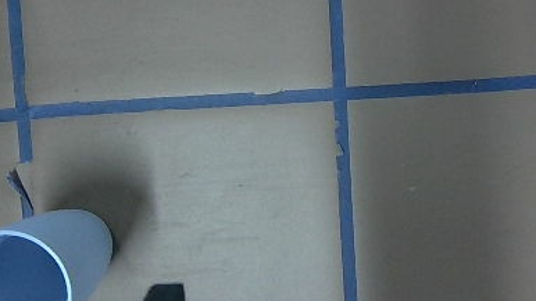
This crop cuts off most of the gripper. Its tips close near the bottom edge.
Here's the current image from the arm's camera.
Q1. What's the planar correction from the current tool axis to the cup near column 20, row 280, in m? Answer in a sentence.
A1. The alignment correction needed for the cup near column 20, row 280 in the gripper frame is 0.233 m to the left and 0.127 m down.

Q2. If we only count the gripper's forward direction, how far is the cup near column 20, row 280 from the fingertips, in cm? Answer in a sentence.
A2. Only counting the approach direction, the cup near column 20, row 280 is forward of the fingertip plane by 28.3 cm.

